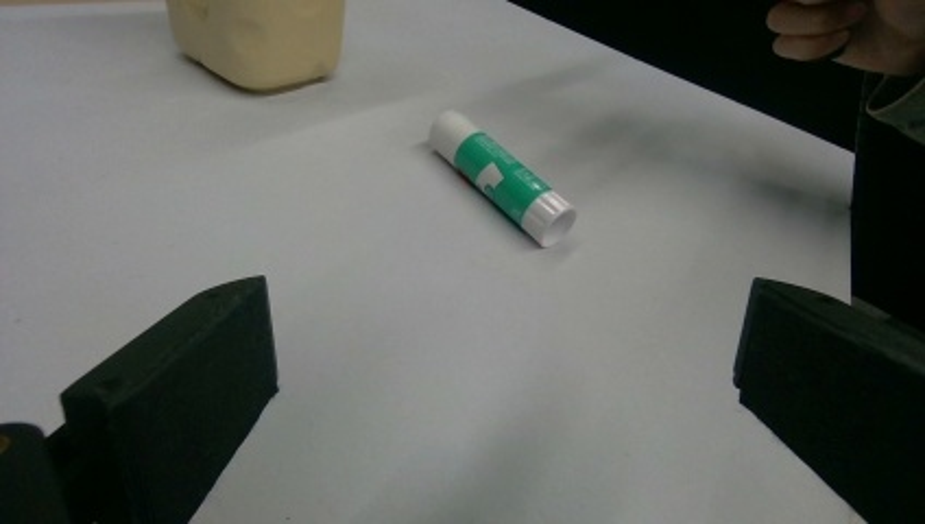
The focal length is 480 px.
<question>How wide is the glue stick at <522, 195>, for grasping purposes? Answer in a sentence.</question>
<answer>The true width of the glue stick at <522, 195> is 24 mm.</answer>
<question>How far is the beige cup at <265, 42> from me, looking through this camera? Answer in a sentence.</question>
<answer>The estimated depth of the beige cup at <265, 42> from the camera is 261 mm.</answer>
